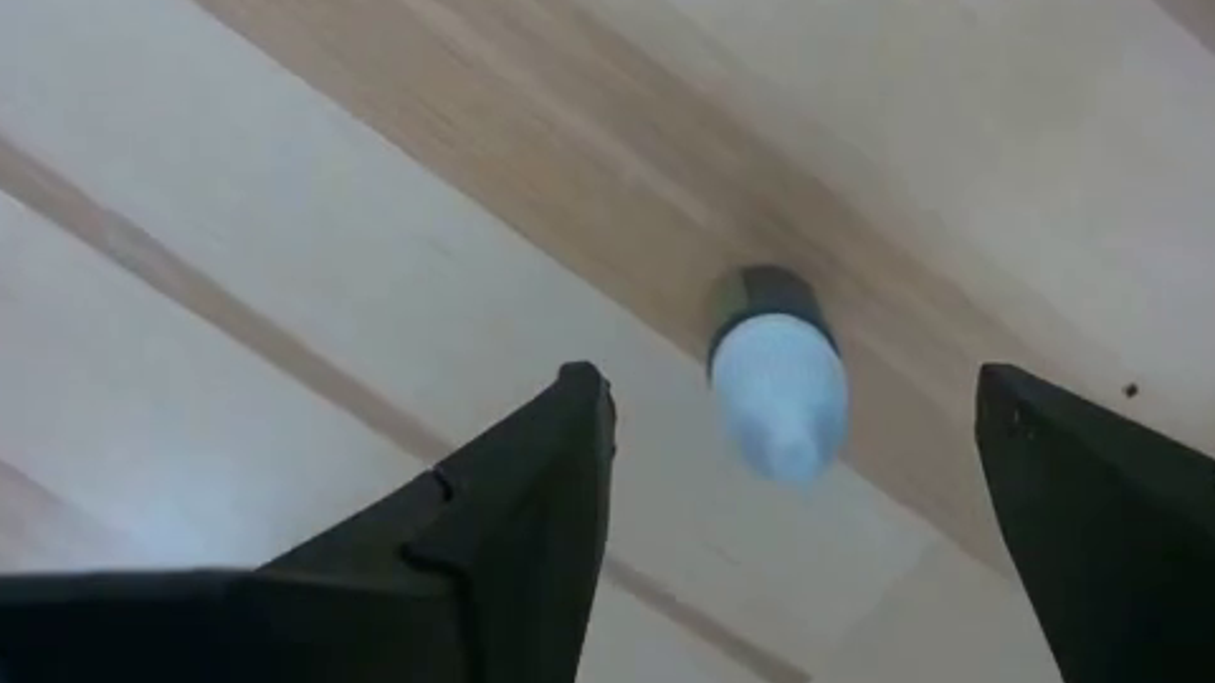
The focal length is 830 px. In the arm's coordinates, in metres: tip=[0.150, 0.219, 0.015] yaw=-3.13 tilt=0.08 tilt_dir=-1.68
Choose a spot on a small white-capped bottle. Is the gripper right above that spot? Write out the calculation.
Small white-capped bottle: at (775, 357)
Spot straight below the gripper: (799, 393)
Gap right in the picture ≈ -0.004 m
Gap up in the picture ≈ 0.007 m
Picture right, in the arm's axes = (cos(yaw), sin(yaw)) = (cos(-3.13), sin(-3.13)) = (-1.000, -0.012)
Picture up, in the arm's axes = (-sin(yaw), cos(yaw)) = (0.012, -1.000)
Move = gap right × picture right + gap up × picture up = -0.004 × (-1.000, -0.012) + 0.007 × (0.012, -1.000) = (0.004, -0.007) m
Goal = tip + move = (0.150, 0.219) + (0.004, -0.007) = (0.154, 0.212) m
Distance to move = √(0.004² + (-0.007)²) = 0.008 m
Lined up (within 0.02 m)? 0.008 < 0.02, so yes
